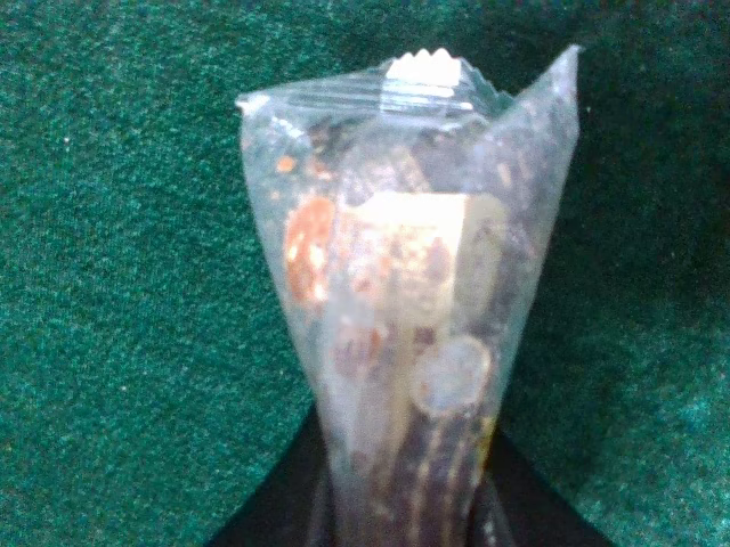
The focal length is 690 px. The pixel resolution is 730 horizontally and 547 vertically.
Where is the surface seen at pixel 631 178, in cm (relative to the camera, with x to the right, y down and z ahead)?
(5.3, -1.8, 14.0)

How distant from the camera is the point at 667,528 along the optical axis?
16.5 centimetres

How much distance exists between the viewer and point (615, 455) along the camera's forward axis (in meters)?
0.161

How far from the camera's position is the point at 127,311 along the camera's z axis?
169 mm

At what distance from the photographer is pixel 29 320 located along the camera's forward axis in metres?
0.175

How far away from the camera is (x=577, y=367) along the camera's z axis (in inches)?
6.10

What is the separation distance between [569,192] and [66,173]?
0.365ft

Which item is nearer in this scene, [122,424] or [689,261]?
[689,261]

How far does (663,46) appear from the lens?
0.429ft

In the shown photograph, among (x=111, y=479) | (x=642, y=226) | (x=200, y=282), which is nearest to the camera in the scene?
(x=642, y=226)

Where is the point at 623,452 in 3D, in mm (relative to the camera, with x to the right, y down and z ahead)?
(59, 42, 160)

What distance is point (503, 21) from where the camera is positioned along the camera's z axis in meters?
0.134

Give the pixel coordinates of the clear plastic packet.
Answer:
[394,308]

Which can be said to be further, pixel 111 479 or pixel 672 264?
pixel 111 479

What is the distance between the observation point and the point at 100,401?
179 millimetres

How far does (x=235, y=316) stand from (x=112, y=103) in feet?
0.179

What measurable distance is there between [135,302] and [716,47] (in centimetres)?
13.6

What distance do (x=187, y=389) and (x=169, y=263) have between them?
3.3cm
